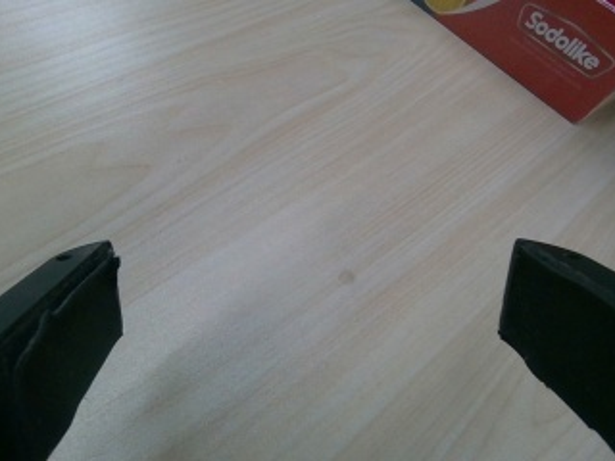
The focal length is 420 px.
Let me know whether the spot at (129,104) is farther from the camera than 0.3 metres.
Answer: no
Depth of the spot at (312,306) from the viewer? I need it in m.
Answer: 0.158 metres
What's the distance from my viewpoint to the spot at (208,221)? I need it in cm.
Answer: 16.6 centimetres
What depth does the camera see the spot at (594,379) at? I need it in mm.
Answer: 76 millimetres
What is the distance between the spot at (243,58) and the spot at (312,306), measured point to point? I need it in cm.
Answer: 13.4 centimetres
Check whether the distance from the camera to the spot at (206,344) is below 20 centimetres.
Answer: yes
